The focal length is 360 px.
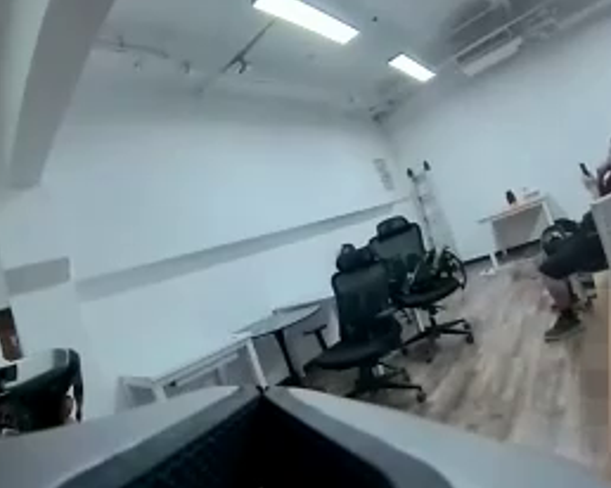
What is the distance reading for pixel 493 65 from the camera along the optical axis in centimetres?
500.7

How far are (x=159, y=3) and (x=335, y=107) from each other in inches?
134.78

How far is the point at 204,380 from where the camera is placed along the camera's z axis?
275.7 cm

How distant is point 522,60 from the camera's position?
15.495ft

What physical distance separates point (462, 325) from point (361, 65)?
3678 mm

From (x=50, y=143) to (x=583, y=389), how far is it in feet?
10.115

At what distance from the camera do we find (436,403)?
2.155 meters

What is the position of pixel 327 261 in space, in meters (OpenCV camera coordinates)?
(0.272, 0.215, 4.302)

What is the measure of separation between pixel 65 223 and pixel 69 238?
11.2 cm

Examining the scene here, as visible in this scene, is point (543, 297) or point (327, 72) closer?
point (543, 297)

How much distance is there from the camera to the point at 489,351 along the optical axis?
255.9cm

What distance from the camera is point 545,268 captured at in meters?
2.231

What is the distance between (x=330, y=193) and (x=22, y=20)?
390.8 cm

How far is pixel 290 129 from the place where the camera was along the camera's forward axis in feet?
14.472

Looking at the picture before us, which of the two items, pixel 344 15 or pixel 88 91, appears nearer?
pixel 88 91

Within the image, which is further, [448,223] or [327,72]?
[448,223]

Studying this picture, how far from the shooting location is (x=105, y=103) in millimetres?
2666

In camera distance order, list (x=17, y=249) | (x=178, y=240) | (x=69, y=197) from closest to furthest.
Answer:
(x=17, y=249) < (x=69, y=197) < (x=178, y=240)

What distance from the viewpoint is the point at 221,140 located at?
3.530 metres

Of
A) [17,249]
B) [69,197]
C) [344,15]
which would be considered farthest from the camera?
[344,15]

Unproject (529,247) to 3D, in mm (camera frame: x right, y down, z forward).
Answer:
(3449, 85, 5149)

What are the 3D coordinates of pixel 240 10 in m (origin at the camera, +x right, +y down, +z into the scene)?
(-0.545, -2.070, 2.779)

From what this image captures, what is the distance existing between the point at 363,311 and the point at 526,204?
3569mm
